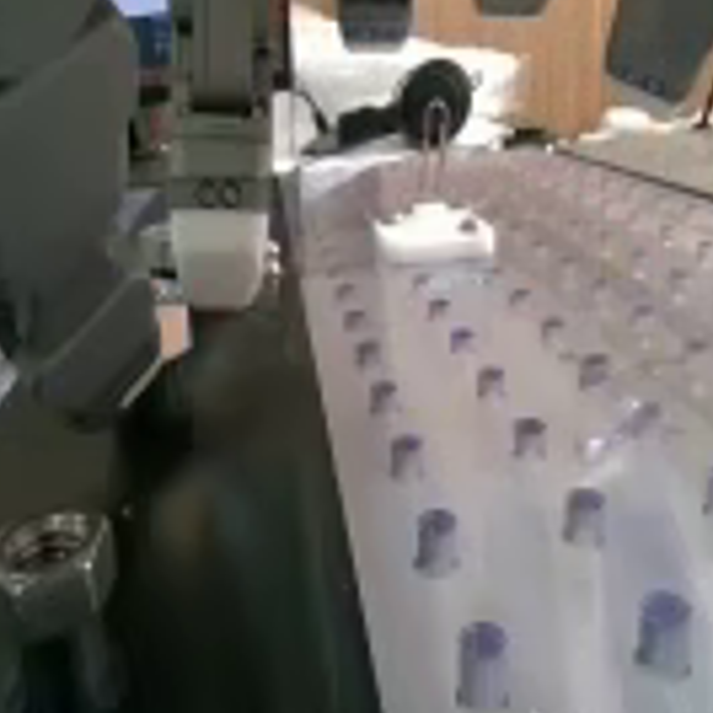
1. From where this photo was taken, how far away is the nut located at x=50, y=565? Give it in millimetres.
The nut located at x=50, y=565 sits about 78 millimetres away.
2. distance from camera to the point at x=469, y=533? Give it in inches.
The depth is 4.8 inches.
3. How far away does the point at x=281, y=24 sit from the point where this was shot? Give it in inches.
Maybe 41.4 inches.
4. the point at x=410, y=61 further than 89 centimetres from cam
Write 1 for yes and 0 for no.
1
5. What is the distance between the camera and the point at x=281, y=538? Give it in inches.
The depth is 4.3 inches.
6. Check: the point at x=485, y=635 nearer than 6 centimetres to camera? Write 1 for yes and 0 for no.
0
